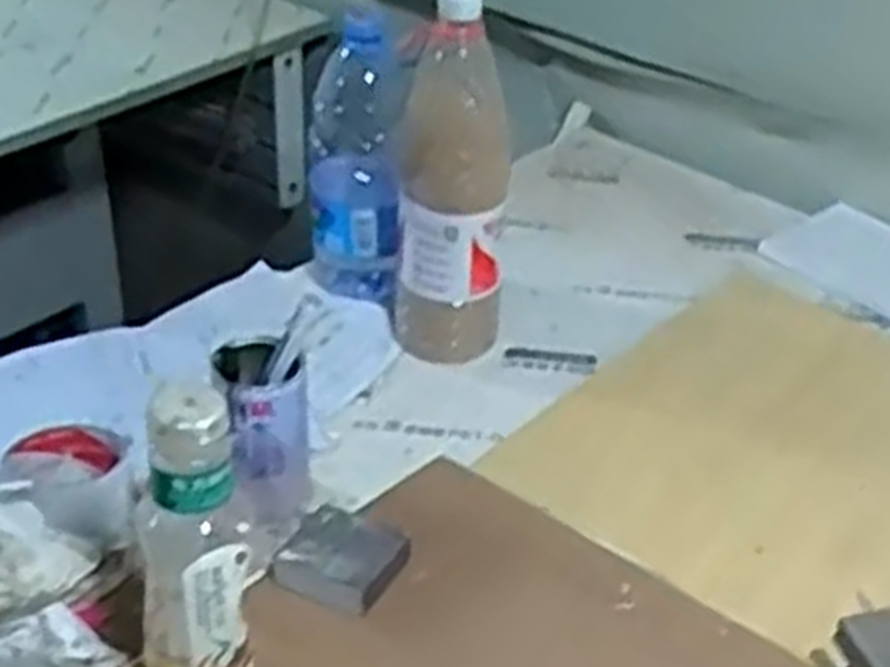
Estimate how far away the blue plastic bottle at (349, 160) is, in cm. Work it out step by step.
Opposite edges: (356, 10), (352, 298)
True size: about 24.9 cm
Apparent size = sqrt((356 - 352)^2 + (298 - 10)^2) = 288 px
Focal length: about 1240 px
Depth = focal length * true size / apparent size = 1240 * 24.9 / 288 = 107.2 cm
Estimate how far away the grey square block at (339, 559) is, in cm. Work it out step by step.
Opposite edges: (290, 536), (392, 581)
True size: about 7.4 cm
Apparent size = sqrt((392 - 290)^2 + (581 - 536)^2) = 111 px
Depth = focal length * true size / apparent size = 1240 * 7.4 / 111 = 82.7 cm
